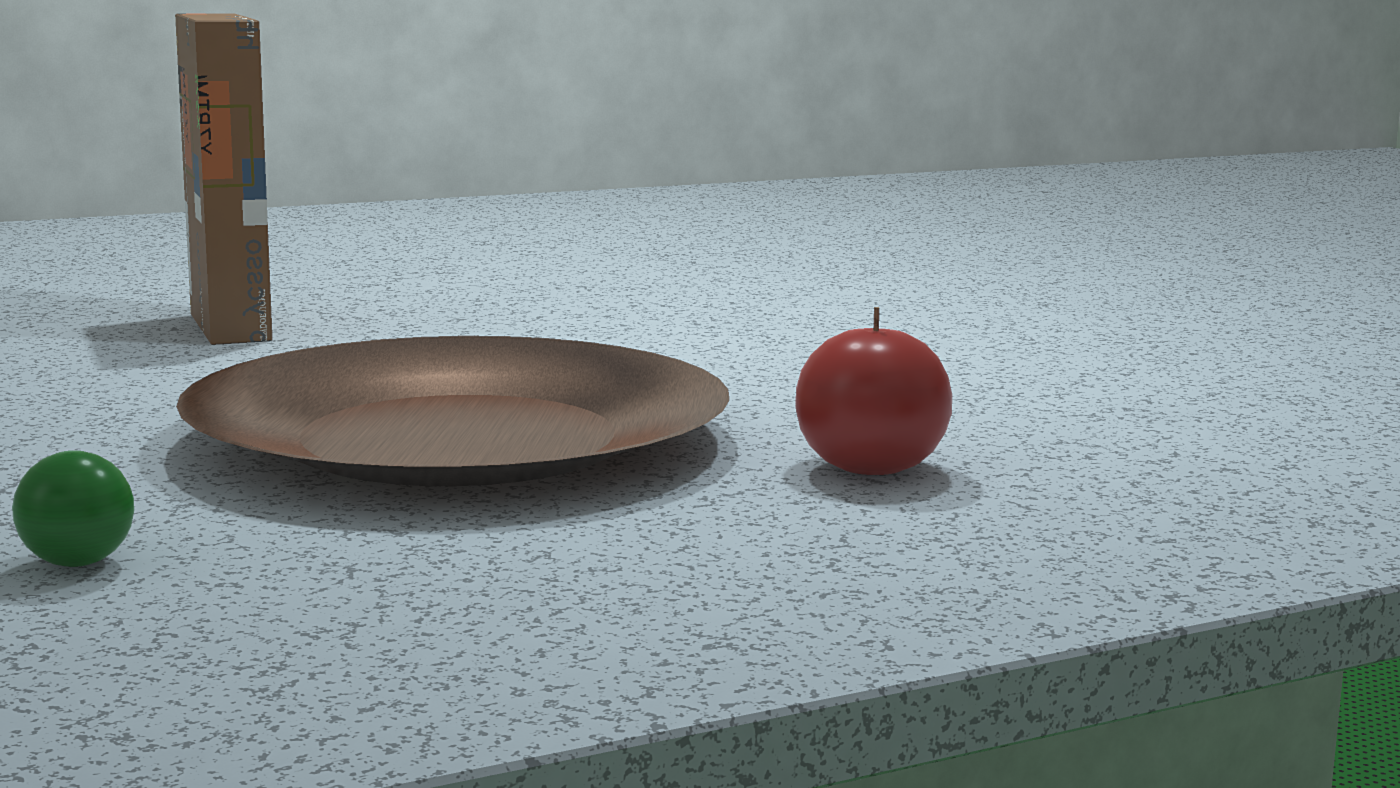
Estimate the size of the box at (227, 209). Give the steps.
Physical size ≈ 18.4 cm
Edges: (217, 13), (234, 343)
Size in the image = √((234 − 217)² + (343 − 13)²) = 330 px
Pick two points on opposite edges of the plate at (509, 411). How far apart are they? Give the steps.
Physical size ≈ 24.2 cm
Edges: (178, 411), (722, 411)
Size in the image = 722 − 178 = 544 px
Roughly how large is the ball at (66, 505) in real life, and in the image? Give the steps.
Physical size ≈ 4.2 cm
Edges: (20, 482), (126, 535)
Size in the image = √((126 − 20)² + (535 − 482)²) = 119 px
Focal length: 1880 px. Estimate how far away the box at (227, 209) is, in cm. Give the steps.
Depth = focal length × physical size ÷ size in the image = 1880 × 18.4 ÷ 330 = 104.8 cm
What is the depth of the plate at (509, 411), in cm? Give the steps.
Depth = focal length × physical size ÷ size in the image = 1880 × 24.2 ÷ 544 = 83.6 cm
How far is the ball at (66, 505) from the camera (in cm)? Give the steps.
Depth = focal length × physical size ÷ size in the image = 1880 × 4.2 ÷ 119 = 66.4 cm
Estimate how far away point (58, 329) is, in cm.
110.6
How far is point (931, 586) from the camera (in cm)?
68.7
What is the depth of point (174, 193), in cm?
156.3
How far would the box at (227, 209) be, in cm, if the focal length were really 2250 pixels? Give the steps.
Depth = focal length × physical size ÷ size in the image = 2250 × 18.4 ÷ 330 = 125.5 cm
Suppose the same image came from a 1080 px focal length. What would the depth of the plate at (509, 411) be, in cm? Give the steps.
Depth = focal length × physical size ÷ size in the image = 1080 × 24.2 ÷ 544 = 48.0 cm
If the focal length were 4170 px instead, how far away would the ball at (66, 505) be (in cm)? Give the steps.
Depth = focal length × physical size ÷ size in the image = 4170 × 4.2 ÷ 119 = 147.2 cm
